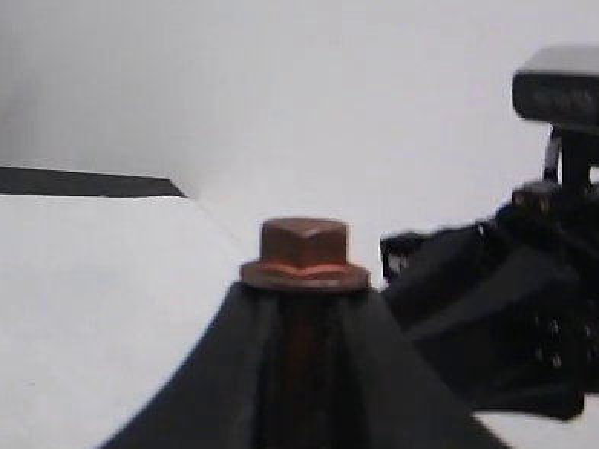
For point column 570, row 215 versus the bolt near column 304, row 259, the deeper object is point column 570, row 215.
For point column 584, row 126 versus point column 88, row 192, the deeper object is point column 88, row 192.
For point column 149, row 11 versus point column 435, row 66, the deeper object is point column 149, row 11.
